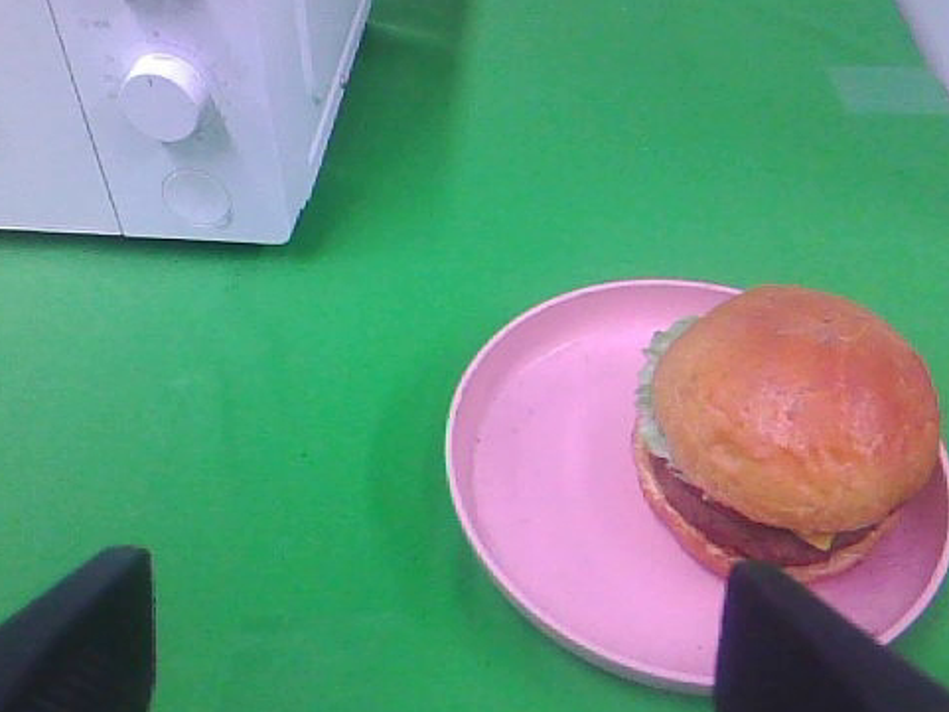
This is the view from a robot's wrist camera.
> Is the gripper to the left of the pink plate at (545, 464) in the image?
Yes
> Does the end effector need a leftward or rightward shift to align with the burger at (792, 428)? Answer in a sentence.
With the gripper as reference, the burger at (792, 428) sits to the right.
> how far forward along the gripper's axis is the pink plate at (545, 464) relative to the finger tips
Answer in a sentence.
Along the gripper's pointing direction, the pink plate at (545, 464) lies ahead of the fingertips by 29.6 cm.
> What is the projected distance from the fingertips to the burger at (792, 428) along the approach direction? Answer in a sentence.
To be level with the burger at (792, 428), the gripper must still advance 20.8 cm.
